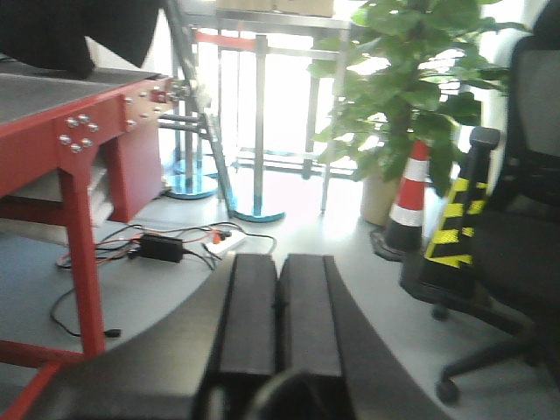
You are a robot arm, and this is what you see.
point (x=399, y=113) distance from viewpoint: 5.9 feet
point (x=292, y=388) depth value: 0.2 feet
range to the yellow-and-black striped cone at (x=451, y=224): 5.2 feet
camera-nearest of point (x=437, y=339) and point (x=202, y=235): Point (x=437, y=339)
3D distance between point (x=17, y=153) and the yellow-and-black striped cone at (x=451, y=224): 4.6 feet
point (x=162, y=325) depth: 0.3 feet
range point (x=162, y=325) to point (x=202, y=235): 6.4 feet
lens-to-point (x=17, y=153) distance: 2.2 feet
